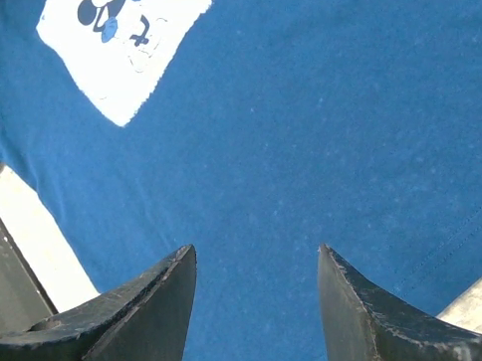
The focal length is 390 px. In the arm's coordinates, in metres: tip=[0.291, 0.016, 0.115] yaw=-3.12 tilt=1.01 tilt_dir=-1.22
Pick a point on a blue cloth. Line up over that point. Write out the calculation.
Blue cloth: pixel (381, 115)
Where the gripper would land: (341, 244)
Gap right in the image ≈ 0.026 m
Gap up in the image ≈ 0.077 m
Image right, in the arm's axes = (cos(yaw), sin(yaw)) = (cos(-3.12), sin(-3.12)) = (-1.000, -0.022)
Image up, in the arm's axes = (-sin(yaw), cos(yaw)) = (0.022, -1.000)
Move = gap right × image right + gap up × image up = 0.026 × (-1.000, -0.022) + 0.077 × (0.022, -1.000) = (-0.024, -0.078) m
Goal = tip + move = (0.291, 0.016) + (-0.024, -0.078) = (0.267, -0.062) m
Distance to move = √((-0.024)² + (-0.078)²) = 0.082 m
Lined up already (within 0.02 m)? 0.082 ≥ 0.02, so no
